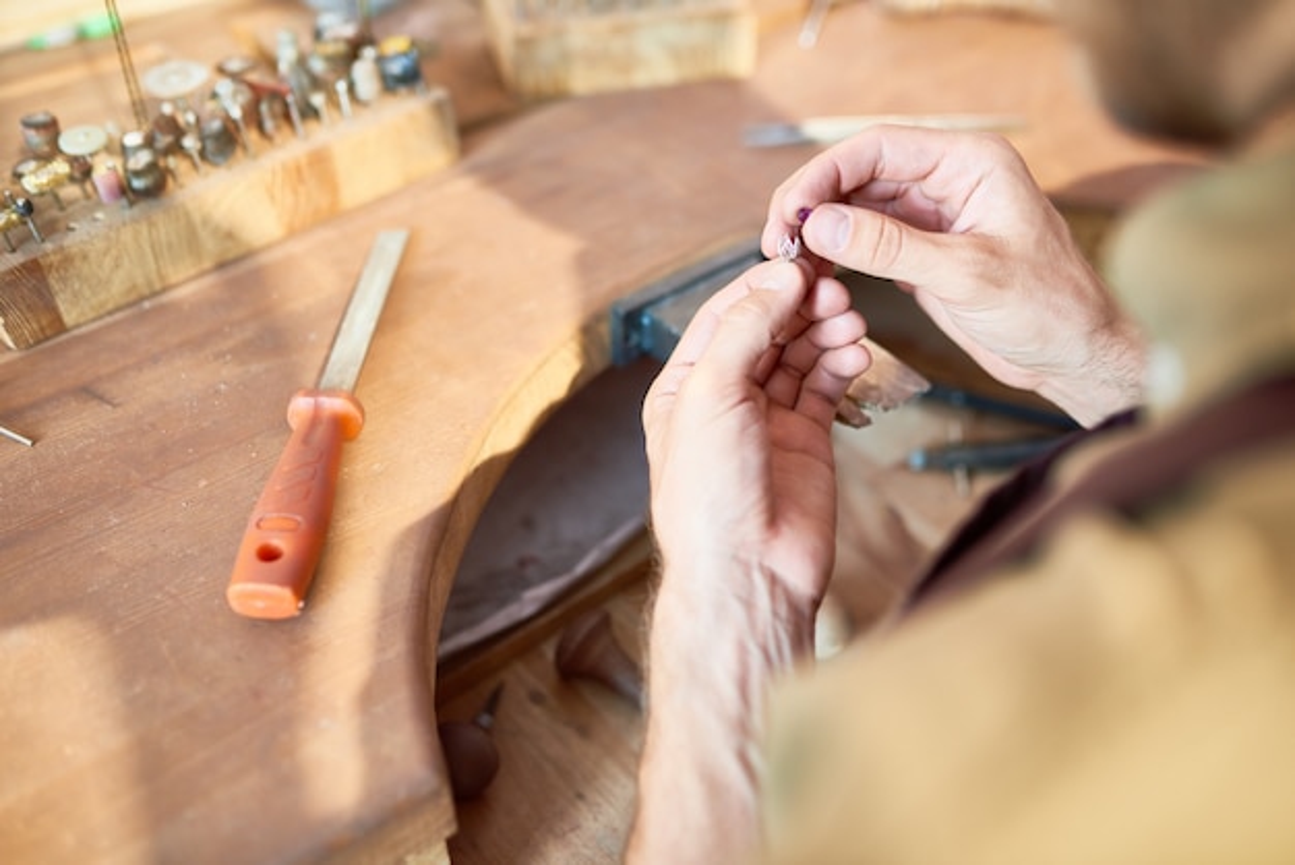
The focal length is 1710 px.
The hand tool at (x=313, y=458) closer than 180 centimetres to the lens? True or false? True.
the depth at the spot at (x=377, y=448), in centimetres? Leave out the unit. 84.4
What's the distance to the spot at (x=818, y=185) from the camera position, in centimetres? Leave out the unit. 87.1
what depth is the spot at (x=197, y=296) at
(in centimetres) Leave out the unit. 93.2
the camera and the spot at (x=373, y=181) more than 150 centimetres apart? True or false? False.
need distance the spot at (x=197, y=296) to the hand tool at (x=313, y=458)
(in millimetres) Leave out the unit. 171
